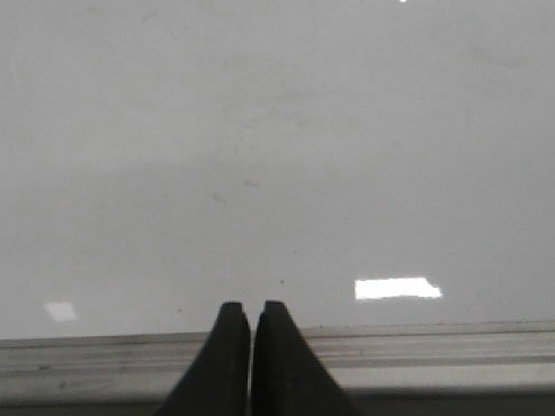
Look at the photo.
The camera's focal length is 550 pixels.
I'd like to know the distance between the spot at (15, 271) and the spot at (74, 270). I need it in centimeters.
around 2.1 cm

What's the camera's distance to the spot at (518, 306) (centimeters)?
around 17.3 cm

how much farther is the spot at (114, 385) compared to the spot at (221, 370)
I need it in centimeters.
around 9.4 cm

Depth of the spot at (55, 95) from the viewer (centimeters)?
around 18.7 cm

